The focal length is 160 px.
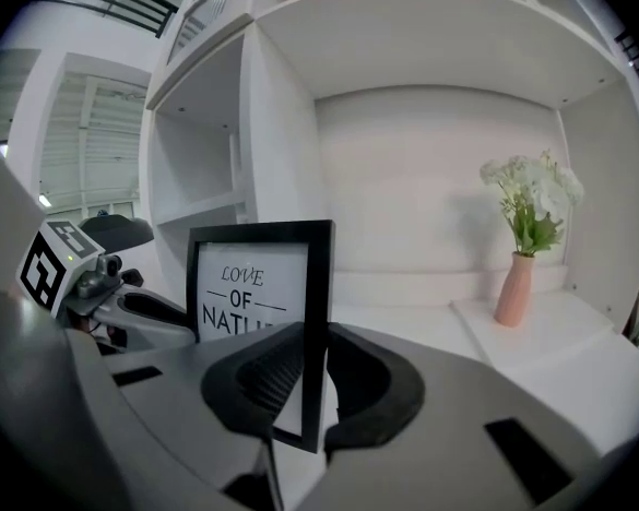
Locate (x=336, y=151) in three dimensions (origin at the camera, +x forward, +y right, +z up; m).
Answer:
(0.335, 0.040, 0.238)

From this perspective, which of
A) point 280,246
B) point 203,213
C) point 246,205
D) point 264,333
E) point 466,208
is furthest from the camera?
point 466,208

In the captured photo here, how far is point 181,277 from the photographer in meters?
0.297

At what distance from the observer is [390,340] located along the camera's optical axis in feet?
0.281

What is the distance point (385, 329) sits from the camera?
297mm

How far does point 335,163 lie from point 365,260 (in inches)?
9.34

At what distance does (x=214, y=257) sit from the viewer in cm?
13.7

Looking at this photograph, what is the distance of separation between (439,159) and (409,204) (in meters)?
0.120

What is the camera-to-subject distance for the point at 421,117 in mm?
253

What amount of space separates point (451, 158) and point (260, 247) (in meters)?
0.404

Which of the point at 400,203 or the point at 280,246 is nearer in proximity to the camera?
the point at 280,246

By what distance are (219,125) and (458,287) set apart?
70.8cm

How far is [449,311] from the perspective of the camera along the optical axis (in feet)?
0.984

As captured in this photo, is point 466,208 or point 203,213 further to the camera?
point 466,208

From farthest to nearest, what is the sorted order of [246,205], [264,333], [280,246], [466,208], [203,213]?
[466,208], [203,213], [246,205], [280,246], [264,333]

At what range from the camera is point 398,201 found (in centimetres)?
32.6

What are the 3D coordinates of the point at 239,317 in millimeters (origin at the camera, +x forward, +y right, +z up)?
(128, -67, -53)

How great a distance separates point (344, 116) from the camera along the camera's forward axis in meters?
0.303

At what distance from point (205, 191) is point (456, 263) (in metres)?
0.616

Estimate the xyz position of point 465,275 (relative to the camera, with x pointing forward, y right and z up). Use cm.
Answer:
(30.0, 32.9, -5.0)

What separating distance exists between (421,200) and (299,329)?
0.350 meters

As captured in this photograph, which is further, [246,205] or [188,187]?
[188,187]

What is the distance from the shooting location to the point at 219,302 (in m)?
0.134
